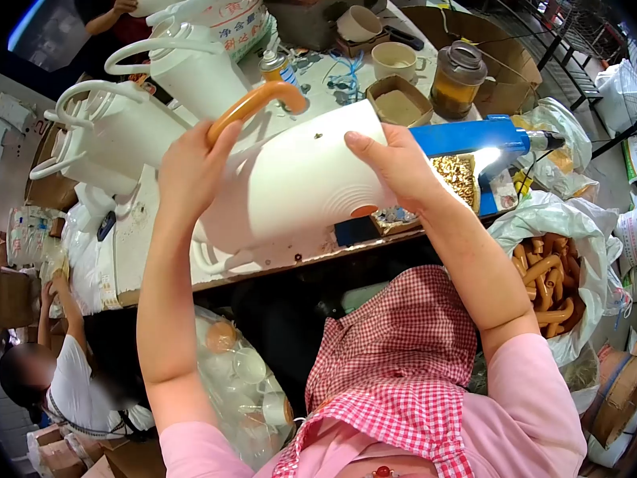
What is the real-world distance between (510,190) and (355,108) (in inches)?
16.55

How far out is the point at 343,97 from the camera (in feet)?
1.742

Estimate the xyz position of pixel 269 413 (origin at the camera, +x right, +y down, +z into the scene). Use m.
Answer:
(-0.134, 0.468, 0.529)

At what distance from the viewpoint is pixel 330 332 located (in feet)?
1.781

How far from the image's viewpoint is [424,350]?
0.462m

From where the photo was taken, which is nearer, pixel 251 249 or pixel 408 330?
pixel 251 249

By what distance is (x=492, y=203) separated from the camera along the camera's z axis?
1.372 ft

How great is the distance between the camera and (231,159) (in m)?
0.308

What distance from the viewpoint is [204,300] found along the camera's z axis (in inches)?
45.16

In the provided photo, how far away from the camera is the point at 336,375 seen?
0.458 m

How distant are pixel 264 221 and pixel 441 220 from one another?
0.220 m

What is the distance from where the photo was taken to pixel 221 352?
0.607 metres

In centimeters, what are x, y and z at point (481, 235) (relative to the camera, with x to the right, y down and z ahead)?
(18.4, -0.6, 23.3)

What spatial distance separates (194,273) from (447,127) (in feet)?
2.002

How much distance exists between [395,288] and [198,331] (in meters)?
0.585

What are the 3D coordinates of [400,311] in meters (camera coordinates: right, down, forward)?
(0.187, 0.164, 0.519)

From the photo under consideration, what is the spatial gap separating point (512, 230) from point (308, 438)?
18.34 inches

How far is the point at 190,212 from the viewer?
0.224 metres

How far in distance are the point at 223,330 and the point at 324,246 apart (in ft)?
1.302
